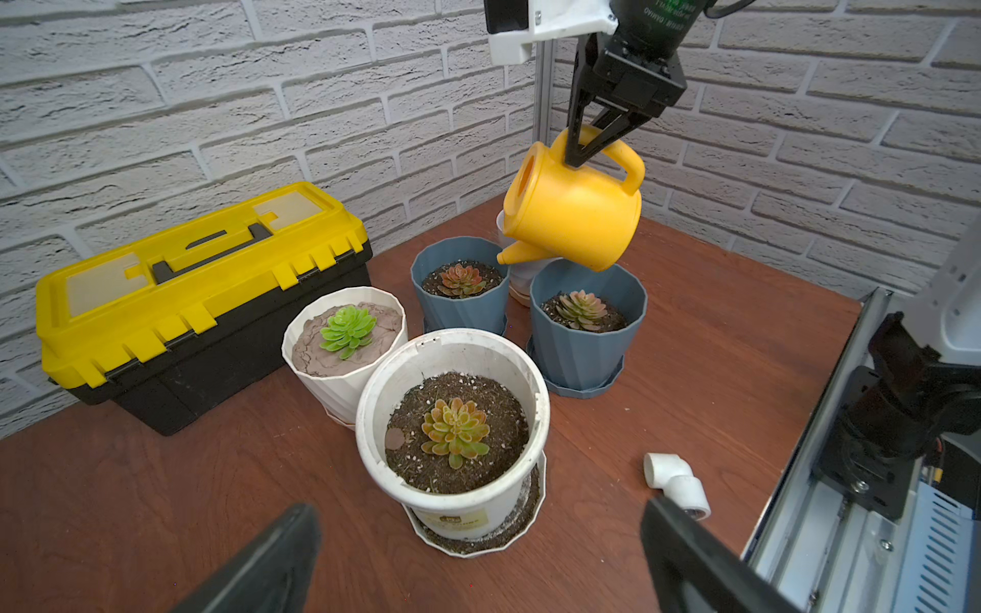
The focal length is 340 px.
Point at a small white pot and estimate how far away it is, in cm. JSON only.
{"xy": [339, 390], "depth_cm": 36.5}
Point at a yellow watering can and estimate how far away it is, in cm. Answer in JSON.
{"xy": [570, 209], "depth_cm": 32.0}
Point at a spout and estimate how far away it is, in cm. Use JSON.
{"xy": [522, 252], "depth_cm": 37.5}
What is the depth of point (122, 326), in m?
0.361
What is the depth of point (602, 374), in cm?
43.5
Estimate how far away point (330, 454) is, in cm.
41.9
